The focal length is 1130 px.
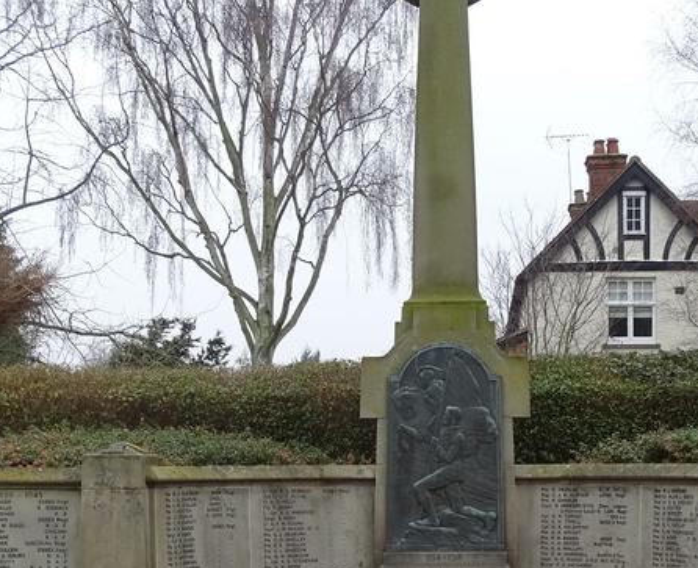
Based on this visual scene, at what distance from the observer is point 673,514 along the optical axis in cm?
831

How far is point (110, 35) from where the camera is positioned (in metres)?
22.4

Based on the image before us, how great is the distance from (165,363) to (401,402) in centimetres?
1273

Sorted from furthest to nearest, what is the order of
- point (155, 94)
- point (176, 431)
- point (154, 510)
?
point (155, 94), point (176, 431), point (154, 510)

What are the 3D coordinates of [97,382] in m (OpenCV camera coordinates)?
(-2.73, 1.08, 12.54)

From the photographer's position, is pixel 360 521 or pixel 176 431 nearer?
pixel 360 521

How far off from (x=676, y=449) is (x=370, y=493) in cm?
258

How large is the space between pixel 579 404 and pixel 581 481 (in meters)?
2.63

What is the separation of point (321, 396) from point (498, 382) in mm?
3341

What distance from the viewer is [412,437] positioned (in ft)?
30.3

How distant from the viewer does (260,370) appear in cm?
1303

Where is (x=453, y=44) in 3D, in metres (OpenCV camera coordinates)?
(0.91, -2.08, 9.84)

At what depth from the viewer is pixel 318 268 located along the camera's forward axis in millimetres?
23552

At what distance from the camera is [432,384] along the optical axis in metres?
9.24

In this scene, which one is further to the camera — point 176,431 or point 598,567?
point 176,431

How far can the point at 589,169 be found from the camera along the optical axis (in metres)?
34.4

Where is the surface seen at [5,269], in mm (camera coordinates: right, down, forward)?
(-4696, -182, 15963)

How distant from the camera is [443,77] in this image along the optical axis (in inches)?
386

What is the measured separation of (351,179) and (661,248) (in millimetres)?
13078

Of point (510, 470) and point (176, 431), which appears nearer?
point (510, 470)

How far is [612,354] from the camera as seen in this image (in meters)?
12.9

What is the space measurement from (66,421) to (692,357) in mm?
6722

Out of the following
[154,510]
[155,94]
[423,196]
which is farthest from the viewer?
[155,94]
